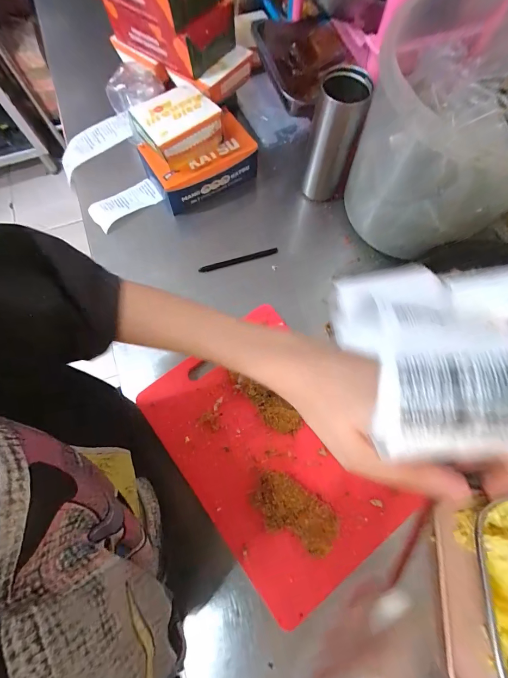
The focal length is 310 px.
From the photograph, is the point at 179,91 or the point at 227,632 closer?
the point at 227,632

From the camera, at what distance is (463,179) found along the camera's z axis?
0.356 meters

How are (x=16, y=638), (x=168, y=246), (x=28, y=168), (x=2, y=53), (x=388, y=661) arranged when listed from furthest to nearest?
(x=28, y=168) → (x=2, y=53) → (x=168, y=246) → (x=388, y=661) → (x=16, y=638)

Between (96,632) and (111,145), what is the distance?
2.395 ft

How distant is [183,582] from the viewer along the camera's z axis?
39.7cm

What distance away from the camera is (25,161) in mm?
1501

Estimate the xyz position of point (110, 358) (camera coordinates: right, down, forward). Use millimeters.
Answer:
(-204, 27, 446)

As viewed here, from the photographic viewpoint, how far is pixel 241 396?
0.446 m

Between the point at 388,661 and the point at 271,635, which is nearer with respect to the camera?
the point at 388,661

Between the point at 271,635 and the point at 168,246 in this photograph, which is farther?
the point at 168,246

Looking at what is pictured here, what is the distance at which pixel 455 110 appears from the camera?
0.362m

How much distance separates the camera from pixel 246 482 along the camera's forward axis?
416 mm

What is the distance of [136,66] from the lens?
53.2 cm

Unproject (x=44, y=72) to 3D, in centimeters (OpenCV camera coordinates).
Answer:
(-84.9, -107.9, 127.5)

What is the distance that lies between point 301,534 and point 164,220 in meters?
0.534

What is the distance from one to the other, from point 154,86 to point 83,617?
661 millimetres

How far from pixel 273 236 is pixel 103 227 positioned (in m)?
0.325

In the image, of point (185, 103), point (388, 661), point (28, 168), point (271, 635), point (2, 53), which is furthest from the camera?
point (28, 168)

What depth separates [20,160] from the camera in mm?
1502

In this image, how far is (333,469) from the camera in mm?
416

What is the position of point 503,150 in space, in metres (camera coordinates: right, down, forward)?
(0.294, -0.222, 0.371)

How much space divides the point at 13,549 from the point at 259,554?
304mm

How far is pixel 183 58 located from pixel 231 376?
48.6 centimetres
